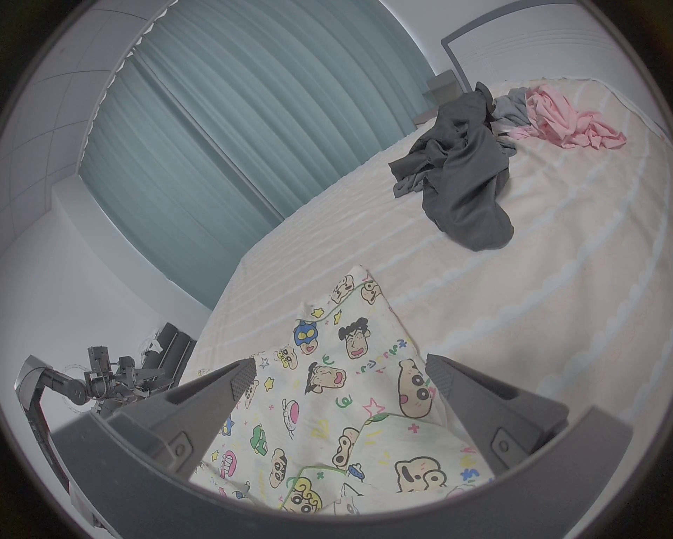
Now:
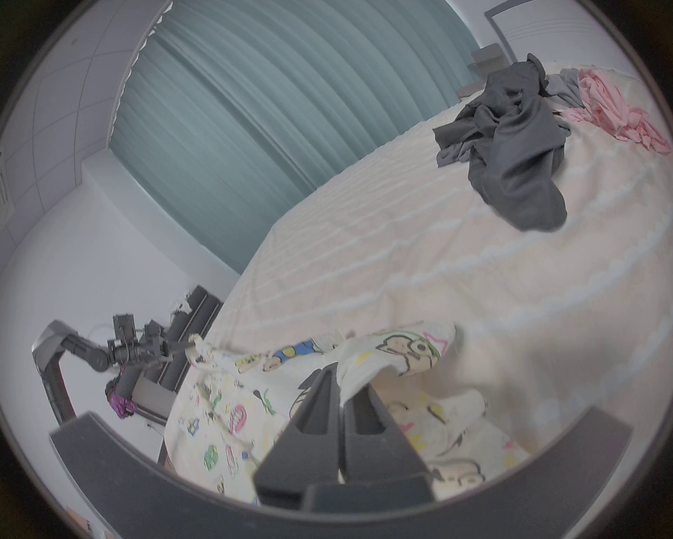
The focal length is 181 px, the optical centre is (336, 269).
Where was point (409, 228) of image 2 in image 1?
[372, 259]
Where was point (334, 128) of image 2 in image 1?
[299, 160]
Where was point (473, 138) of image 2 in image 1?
[425, 169]
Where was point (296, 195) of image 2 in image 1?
[264, 226]
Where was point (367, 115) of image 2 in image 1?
[330, 147]
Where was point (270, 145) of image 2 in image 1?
[237, 177]
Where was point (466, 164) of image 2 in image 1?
[420, 194]
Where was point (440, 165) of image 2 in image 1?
[396, 196]
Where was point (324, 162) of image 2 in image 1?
[290, 193]
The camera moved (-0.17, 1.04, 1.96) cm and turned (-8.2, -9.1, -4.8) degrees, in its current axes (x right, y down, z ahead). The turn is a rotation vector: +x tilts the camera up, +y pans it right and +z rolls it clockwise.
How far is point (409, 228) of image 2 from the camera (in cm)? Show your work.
Match in image 1: (372, 259)
Lens distortion: small
Corrected for the turn = (372, 259) rotated by (8.2, 9.1, 4.8) degrees = (406, 236)
Shift in y = 236 - 228 = 8 px, too small to triangulate
Estimated depth ~ 27.1 cm
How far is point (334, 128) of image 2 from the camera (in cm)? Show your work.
Match in image 1: (299, 160)
Lens distortion: too large to triangulate
Estimated depth ~ 107.8 cm
